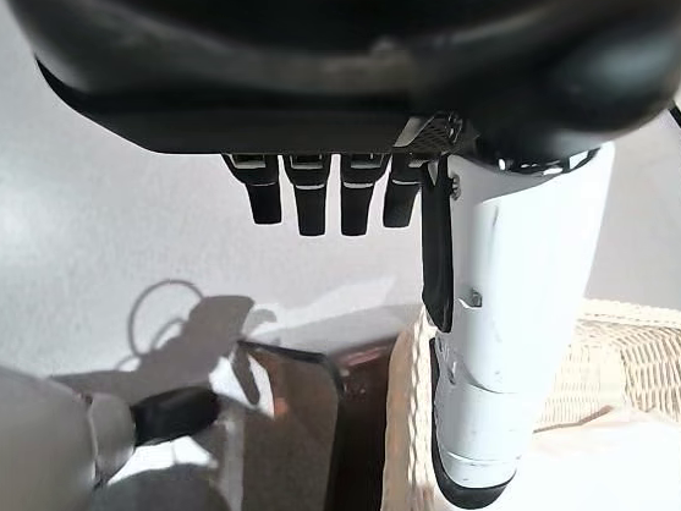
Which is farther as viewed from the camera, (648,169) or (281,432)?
(648,169)

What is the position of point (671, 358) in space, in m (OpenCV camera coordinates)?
(0.301, 0.094, 0.360)

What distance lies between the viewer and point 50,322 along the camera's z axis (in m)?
0.514

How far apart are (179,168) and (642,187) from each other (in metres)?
1.082

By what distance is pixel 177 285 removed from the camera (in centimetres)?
58.5

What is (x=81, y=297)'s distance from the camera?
0.535m

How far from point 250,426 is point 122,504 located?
175mm

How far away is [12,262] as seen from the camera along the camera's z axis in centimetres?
51.7

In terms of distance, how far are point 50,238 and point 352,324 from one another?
45.7cm

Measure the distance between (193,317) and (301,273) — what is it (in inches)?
7.07

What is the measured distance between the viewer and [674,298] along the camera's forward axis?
0.926 metres

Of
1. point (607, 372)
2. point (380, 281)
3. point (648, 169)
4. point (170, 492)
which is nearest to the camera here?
point (607, 372)

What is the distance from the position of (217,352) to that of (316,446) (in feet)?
0.670

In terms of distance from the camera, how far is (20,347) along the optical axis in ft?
1.622

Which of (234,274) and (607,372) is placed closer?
(607,372)

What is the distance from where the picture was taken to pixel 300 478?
0.573m

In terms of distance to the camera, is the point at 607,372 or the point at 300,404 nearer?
the point at 607,372

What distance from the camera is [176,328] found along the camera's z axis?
1.863 ft

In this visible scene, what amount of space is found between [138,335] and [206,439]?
0.171m

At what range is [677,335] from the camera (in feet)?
1.159

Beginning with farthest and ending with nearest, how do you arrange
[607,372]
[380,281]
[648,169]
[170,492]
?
1. [648,169]
2. [380,281]
3. [170,492]
4. [607,372]

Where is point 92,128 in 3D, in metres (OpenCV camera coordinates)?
(-0.382, -0.195, 0.609)

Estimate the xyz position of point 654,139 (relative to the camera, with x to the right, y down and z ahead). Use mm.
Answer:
(853, -314, 1082)
